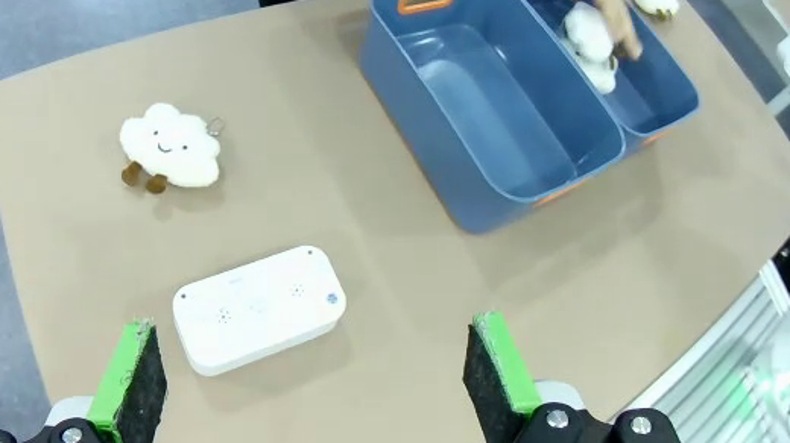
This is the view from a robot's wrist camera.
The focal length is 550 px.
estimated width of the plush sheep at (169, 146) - 9.2 cm
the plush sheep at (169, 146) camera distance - 49.5 cm
